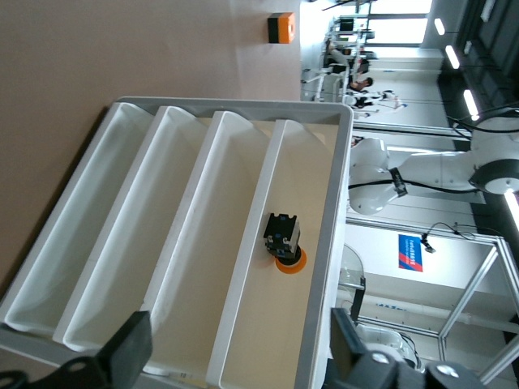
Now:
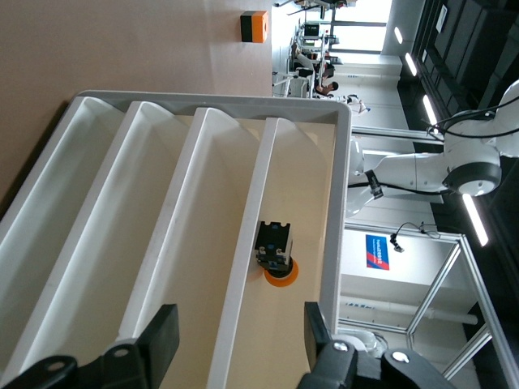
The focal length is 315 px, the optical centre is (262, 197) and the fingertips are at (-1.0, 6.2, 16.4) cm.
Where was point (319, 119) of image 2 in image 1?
[325, 121]
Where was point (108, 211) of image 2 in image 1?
[138, 200]
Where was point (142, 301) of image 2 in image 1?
[163, 276]
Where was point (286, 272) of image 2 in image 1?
[294, 260]
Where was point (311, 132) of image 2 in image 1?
[318, 132]
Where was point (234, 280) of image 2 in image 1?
[238, 267]
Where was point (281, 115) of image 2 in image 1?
[290, 117]
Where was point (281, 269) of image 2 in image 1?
[289, 257]
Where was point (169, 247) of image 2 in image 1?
[188, 232]
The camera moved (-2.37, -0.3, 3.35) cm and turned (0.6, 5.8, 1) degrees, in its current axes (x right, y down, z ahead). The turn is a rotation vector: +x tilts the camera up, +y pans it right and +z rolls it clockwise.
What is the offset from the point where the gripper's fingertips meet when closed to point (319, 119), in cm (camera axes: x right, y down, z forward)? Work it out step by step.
In image 1: (325, 121)
Lens distortion: small
Corrected for the turn = (325, 121) rotated by (-0.6, -5.8, -1) degrees = (291, 125)
Parallax in x = 291 − 319 = -28 px
Pixels from centre = 291 − 262 = 29 px
Depth = (focal length × move right − pixels from centre × move ahead) ÷ parallax = (315 × (-2.37) − 29 × 3.35) ÷ (-28) = (-746.55 − 97.15) ÷ (-28) = -843.7 ÷ (-28) = 30.1 cm
Right of the camera = (x − centre x) × depth ÷ focal length = (319 − 262) × 30.1 ÷ 315 = 5.4 cm
Down from the camera = (y − centre y) × depth ÷ focal length = (119 − 197) × 30.1 ÷ 315 = -7.5 cm
Offset = (right, down, depth) − fingertips = (5.4, -7.5, 30.1) − (-1.0, 6.2, 16.4) = (6.4, -13.7, 13.7) cm
Between the fingers? no
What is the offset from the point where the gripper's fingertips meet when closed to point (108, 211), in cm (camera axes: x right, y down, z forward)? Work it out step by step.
In image 1: (138, 200)
Lens distortion: small
Corrected for the turn = (138, 200) rotated by (-0.6, -5.8, -1) degrees = (100, 206)
Parallax in x = 100 − 108 = -8 px, too small to triangulate
Estimated depth ≈ 27.5 cm
Right of the camera = (x − centre x) × depth ÷ focal length = (108 − 262) × 27.5 ÷ 315 = -13.4 cm
Down from the camera = (y − centre y) × depth ÷ focal length = (211 − 197) × 27.5 ÷ 315 = 1.2 cm
Offset = (right, down, depth) − fingertips = (-13.4, 1.2, 27.5) − (-1.0, 6.2, 16.4) = (-12.4, -5.0, 11.1) cm
Between the fingers? no
